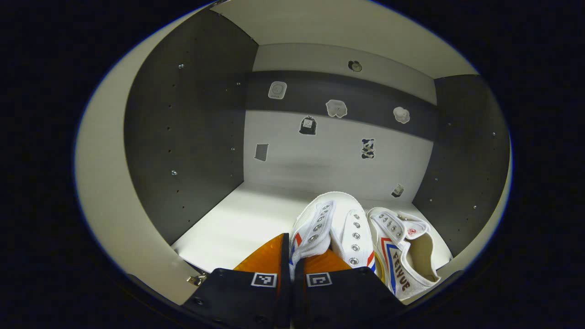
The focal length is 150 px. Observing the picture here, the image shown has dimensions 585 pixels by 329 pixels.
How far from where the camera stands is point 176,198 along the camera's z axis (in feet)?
0.481

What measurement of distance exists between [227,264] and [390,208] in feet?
1.163

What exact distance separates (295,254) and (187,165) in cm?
18.2

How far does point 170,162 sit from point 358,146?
325mm

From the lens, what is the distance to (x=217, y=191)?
10.01 inches

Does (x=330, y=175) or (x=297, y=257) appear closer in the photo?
(x=297, y=257)

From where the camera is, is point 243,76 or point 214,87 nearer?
point 214,87

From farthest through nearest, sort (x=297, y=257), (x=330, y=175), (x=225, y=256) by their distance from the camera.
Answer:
(x=330, y=175)
(x=225, y=256)
(x=297, y=257)

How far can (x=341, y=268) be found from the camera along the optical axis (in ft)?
0.224

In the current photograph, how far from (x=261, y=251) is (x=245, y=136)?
285mm

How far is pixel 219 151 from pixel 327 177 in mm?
237

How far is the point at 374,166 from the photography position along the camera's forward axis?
11.45 inches

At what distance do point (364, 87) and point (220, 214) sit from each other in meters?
0.383

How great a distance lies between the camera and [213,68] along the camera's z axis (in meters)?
0.147

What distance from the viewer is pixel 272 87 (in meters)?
0.253

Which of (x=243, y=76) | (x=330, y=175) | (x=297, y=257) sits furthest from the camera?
(x=330, y=175)

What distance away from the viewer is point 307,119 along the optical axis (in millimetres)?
275

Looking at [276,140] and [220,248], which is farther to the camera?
[276,140]

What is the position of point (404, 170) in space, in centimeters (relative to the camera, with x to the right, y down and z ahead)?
(27.2, 0.8, 27.6)

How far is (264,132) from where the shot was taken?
1.000ft

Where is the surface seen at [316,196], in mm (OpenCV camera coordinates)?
(60, 77, 337)

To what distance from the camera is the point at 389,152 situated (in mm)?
269

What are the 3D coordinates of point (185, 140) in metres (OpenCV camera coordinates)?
(-0.140, -0.040, 0.153)
